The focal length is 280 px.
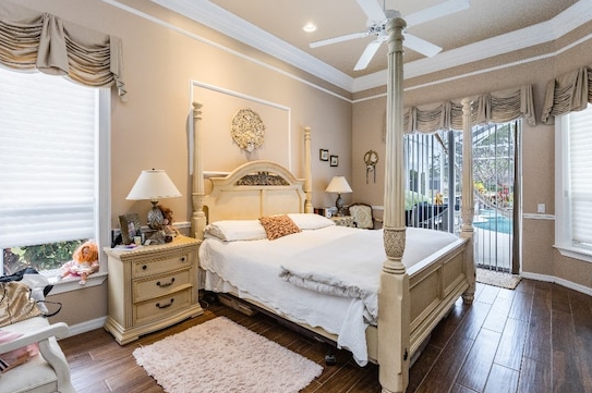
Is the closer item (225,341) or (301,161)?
(225,341)

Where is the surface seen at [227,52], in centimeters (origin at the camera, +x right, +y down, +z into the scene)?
(-83, -175, 341)

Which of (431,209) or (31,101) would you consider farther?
(431,209)

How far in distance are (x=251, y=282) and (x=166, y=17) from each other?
277cm

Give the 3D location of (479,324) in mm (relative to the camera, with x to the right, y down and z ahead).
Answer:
(1663, 1164, 2576)

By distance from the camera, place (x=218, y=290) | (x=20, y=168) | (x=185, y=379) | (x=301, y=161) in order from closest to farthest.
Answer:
(x=185, y=379), (x=20, y=168), (x=218, y=290), (x=301, y=161)

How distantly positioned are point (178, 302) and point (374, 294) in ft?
6.06

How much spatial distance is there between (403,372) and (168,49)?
343 centimetres

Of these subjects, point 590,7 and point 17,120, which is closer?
point 17,120

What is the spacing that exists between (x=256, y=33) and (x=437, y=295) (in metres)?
3.59

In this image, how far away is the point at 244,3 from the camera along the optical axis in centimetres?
309

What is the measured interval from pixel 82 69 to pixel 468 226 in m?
3.94

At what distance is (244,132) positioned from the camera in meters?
3.61

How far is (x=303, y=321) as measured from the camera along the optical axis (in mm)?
2053

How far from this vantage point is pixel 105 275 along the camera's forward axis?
254 cm

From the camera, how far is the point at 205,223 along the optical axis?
310 cm

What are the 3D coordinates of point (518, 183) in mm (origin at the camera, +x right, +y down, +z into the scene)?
(3080, -182, 3884)

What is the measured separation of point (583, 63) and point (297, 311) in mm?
4155

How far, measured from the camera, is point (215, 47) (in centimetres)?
329

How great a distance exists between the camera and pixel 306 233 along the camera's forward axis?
11.1ft

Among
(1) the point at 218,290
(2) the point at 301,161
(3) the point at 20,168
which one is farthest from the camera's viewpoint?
(2) the point at 301,161

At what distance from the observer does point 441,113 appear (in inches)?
170

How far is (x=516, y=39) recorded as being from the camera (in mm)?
3676
